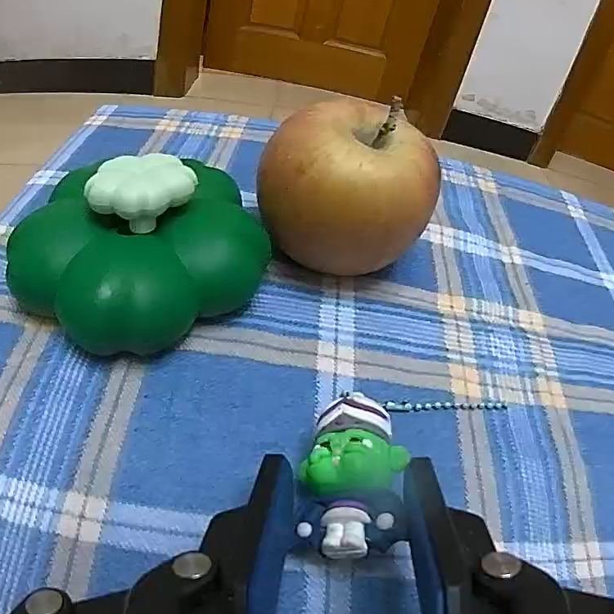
Let me know the depth of the apple at (348, 186). -> roughly 16.2cm
Estimate the apple at (348, 186)'s real width, not how big it looks in the image. -> roughly 6.6cm
In the actual world, the apple at (348, 186) is how far from the green clover-shaped toy at (120, 290)? -> roughly 8.0cm
